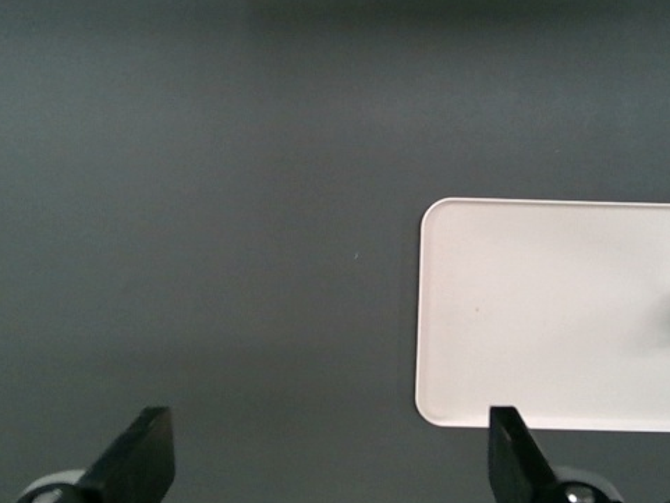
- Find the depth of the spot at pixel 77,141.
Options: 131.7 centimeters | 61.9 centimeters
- 61.9 centimeters
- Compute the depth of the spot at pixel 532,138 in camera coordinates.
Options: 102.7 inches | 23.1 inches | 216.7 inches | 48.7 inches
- 23.1 inches
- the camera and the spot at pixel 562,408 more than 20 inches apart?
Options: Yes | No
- Yes
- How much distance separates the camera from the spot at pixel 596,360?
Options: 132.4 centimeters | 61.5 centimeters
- 61.5 centimeters
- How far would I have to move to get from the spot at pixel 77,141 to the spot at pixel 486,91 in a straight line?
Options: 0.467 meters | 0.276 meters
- 0.467 meters
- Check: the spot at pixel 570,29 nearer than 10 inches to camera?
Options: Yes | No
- No
